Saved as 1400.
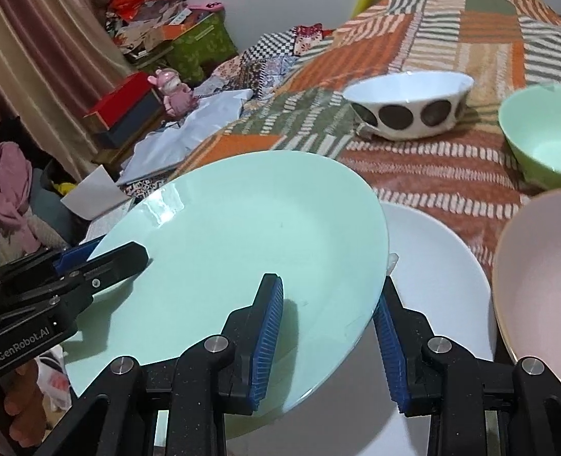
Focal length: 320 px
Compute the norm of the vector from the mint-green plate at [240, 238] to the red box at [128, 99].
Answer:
1.172 metres
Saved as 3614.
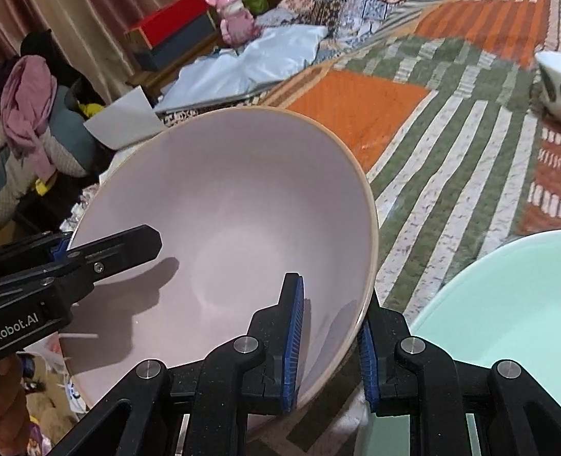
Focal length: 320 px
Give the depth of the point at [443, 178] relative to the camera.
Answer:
0.183 metres
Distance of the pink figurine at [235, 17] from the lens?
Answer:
0.840 metres
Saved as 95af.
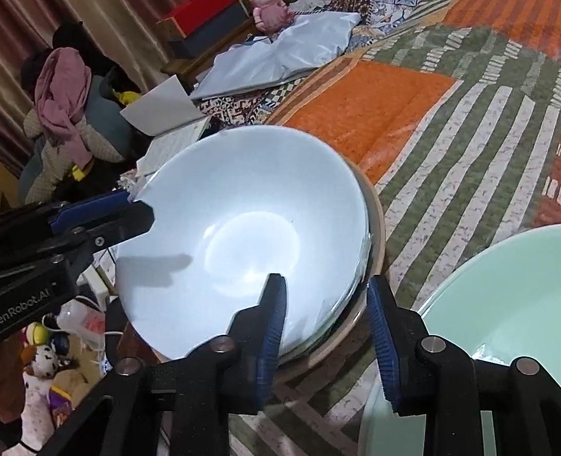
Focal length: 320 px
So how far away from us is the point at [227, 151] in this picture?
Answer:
0.189 metres
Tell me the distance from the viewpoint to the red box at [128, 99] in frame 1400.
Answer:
1.060 metres
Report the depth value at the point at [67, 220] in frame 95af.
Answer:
0.162 metres
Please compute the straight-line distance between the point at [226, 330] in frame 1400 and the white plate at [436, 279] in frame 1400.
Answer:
0.138 metres
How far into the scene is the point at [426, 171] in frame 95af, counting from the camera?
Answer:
0.197 metres
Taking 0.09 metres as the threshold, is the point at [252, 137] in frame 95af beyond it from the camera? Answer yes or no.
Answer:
yes
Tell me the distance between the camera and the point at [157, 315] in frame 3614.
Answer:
0.164 metres
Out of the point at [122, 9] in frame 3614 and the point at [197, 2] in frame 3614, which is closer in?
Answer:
the point at [197, 2] in frame 3614
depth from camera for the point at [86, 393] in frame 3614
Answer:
0.110 metres
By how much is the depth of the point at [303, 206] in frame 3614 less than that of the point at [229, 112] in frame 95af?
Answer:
0.552 metres
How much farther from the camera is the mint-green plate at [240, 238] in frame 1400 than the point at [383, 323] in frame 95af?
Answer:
0.082 metres
